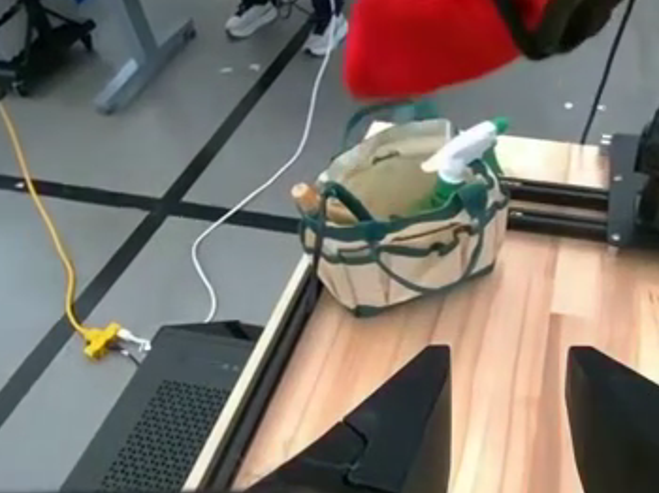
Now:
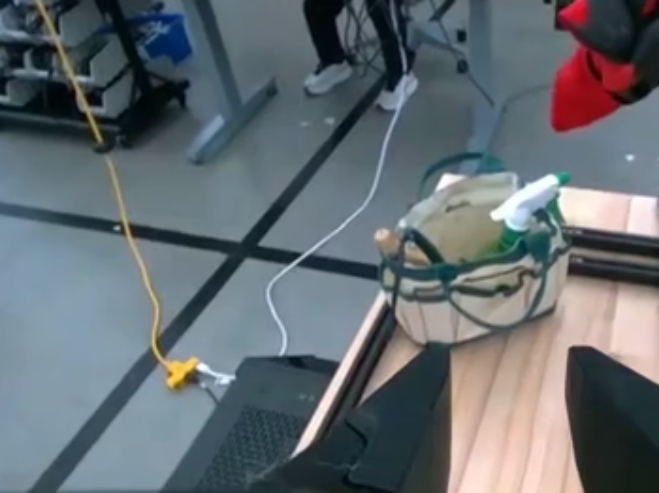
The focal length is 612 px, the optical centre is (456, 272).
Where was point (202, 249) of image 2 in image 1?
[119, 206]
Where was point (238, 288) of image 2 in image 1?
[160, 248]
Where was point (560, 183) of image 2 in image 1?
[497, 131]
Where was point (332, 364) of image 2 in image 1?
[258, 330]
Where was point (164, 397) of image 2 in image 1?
[83, 367]
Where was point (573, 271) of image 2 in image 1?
[511, 226]
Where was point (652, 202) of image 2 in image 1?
[594, 151]
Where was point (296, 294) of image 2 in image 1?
[226, 253]
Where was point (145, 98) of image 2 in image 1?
[44, 40]
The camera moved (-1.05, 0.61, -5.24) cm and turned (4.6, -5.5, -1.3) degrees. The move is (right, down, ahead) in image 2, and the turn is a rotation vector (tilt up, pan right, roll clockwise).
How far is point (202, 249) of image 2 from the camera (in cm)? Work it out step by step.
Match in image 1: (119, 206)
Lens distortion: small
With the camera's turn undone = (119, 206) rotated by (-4.6, 5.5, 1.3) degrees = (195, 251)
Parallax in x = 195 - 202 = -7 px, too small to triangulate
Estimated depth ≈ 220.9 cm
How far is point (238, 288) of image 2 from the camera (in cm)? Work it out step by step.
Match in image 1: (160, 248)
Lens distortion: small
With the camera's turn undone = (160, 248) rotated by (-4.6, 5.5, 1.3) degrees = (230, 291)
Parallax in x = 230 - 238 = -8 px, too small to triangulate
Estimated depth ≈ 204.4 cm
